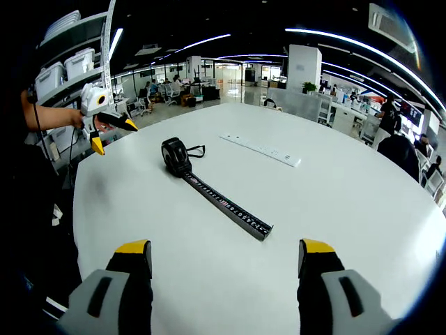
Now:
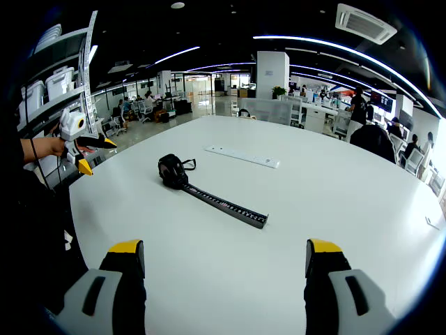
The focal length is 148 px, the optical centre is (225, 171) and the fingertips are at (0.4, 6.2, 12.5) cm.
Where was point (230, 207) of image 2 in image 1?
[230, 208]
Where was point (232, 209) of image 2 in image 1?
[232, 211]
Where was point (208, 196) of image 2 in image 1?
[209, 190]
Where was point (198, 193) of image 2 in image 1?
[199, 185]
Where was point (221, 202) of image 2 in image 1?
[221, 199]
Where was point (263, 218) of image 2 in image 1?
[266, 229]
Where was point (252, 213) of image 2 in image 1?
[254, 220]
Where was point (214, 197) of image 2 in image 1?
[215, 192]
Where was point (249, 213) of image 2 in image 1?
[251, 220]
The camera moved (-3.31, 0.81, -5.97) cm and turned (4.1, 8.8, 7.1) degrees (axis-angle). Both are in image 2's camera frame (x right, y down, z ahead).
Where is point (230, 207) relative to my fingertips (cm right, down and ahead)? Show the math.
Match in image 1: (230, 208)
Lens distortion: small
Corrected for the turn = (230, 208) rotated by (-4.1, -8.8, -7.1) degrees = (212, 220)
Shift in x = 212 - 230 = -18 px
Pixels from centre = 212 - 225 = -13 px
Depth = (focal length · move right - pixels from centre · move ahead) / shift = (148 · (-3.31) - (-13) · (-5.97)) / (-18) = (-489.88 - 77.61) / (-18) = -567.49 / (-18) = 31.5 cm
Right of the camera = (x - centre x) · depth / focal length = (230 - 225) · 31.5 / 148 = 1.1 cm
Down from the camera = (y - centre y) · depth / focal length = (207 - 171) · 31.5 / 148 = 7.7 cm
From the fingertips = (right, down, depth) - fingertips = (1.1, 7.7, 31.5) - (0.4, 6.2, 12.5) = (0.7, 1.5, 19.0) cm
Is that point where the fingertips would close? no
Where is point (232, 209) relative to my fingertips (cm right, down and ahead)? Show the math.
Match in image 1: (232, 211)
Lens distortion: small
Corrected for the turn = (232, 211) rotated by (-4.1, -8.8, -7.1) degrees = (215, 223)
Shift in x = 215 - 232 = -17 px
Pixels from centre = 215 - 225 = -10 px
Depth = (focal length · move right - pixels from centre · move ahead) / shift = (148 · (-3.31) - (-10) · (-5.97)) / (-17) = (-489.88 - 59.7) / (-17) = -549.58 / (-17) = 32.3 cm
Right of the camera ≈ 1.5 cm
Down from the camera ≈ 8.5 cm
From the fingertips = (right, down, depth) - fingertips = (1.5, 8.5, 32.3) - (0.4, 6.2, 12.5) = (1.1, 2.3, 19.8) cm
Is that point where the fingertips would close? no
